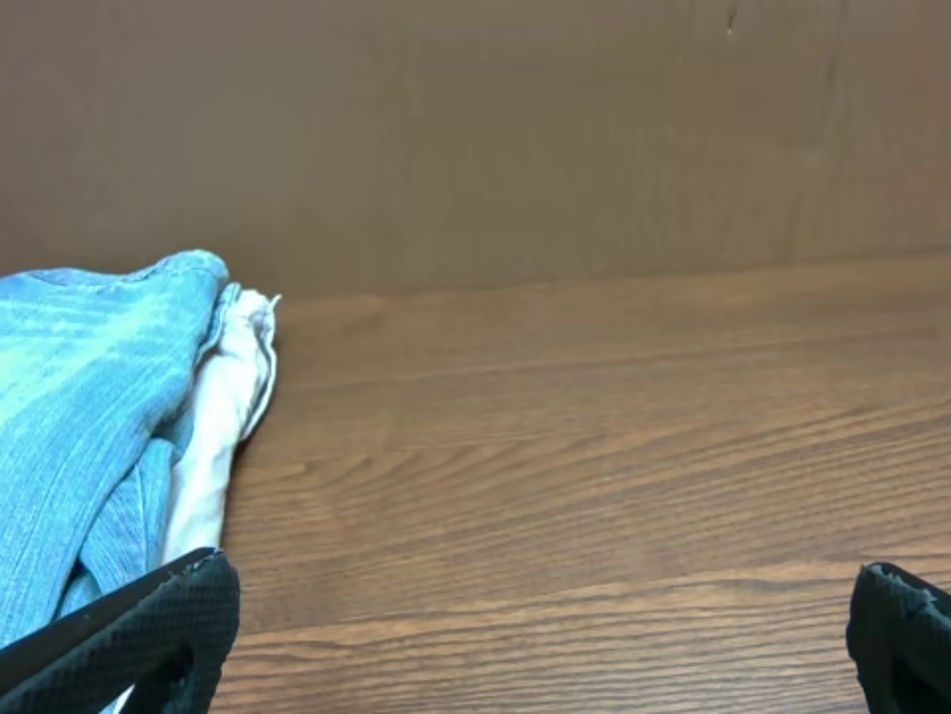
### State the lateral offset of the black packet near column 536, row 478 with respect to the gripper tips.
There isn't a black packet in this view.

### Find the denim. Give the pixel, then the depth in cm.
column 32, row 437, 29.8 centimetres

